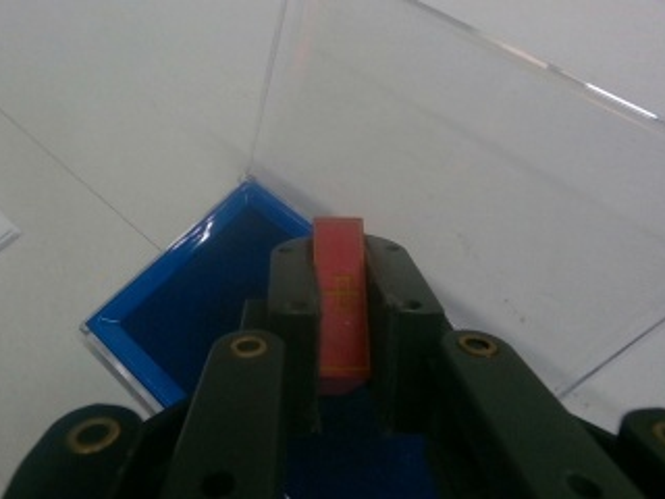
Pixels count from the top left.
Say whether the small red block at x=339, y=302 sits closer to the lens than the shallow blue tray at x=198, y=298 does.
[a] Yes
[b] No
[a] Yes

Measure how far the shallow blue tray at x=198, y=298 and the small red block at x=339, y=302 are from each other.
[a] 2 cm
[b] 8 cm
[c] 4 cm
[b] 8 cm

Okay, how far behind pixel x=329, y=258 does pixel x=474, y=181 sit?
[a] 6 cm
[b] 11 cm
[b] 11 cm

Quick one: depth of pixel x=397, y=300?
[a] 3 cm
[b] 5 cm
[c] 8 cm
[c] 8 cm

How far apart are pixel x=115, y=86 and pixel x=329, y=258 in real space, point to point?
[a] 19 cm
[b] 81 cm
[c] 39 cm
[a] 19 cm

